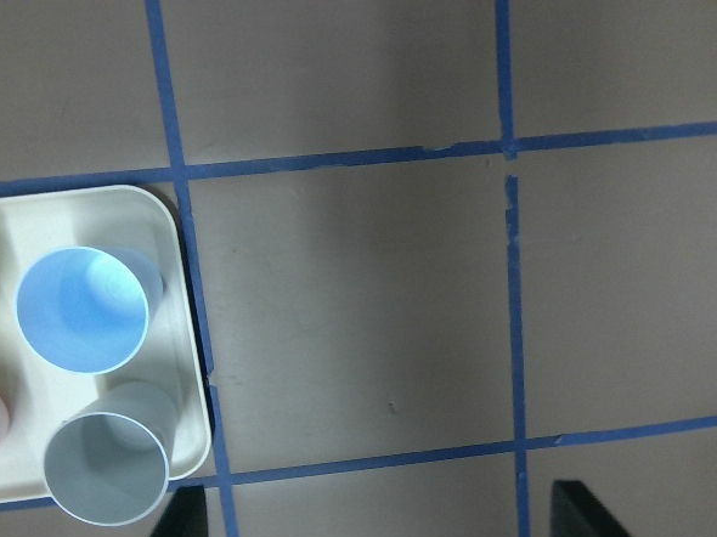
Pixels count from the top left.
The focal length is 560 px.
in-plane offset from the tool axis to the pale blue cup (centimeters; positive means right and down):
-19, -2
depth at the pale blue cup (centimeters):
40
